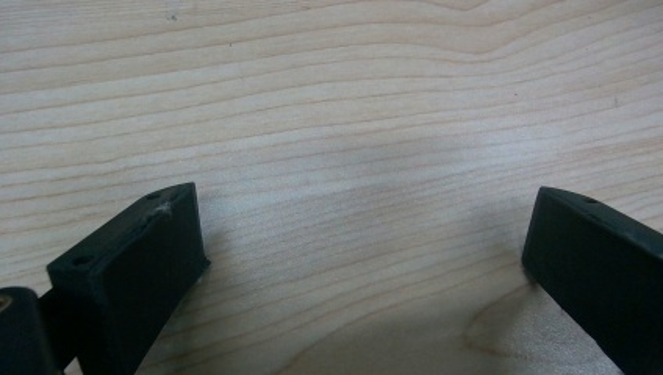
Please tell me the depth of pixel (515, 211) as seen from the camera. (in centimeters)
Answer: 10.4 cm
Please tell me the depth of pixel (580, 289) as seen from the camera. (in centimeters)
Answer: 7.1 cm
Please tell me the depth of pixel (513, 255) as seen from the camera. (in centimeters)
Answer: 9.9 cm
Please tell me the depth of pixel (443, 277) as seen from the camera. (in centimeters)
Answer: 9.6 cm
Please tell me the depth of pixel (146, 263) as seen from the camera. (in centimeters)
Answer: 6.5 cm
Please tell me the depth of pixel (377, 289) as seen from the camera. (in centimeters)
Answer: 9.5 cm
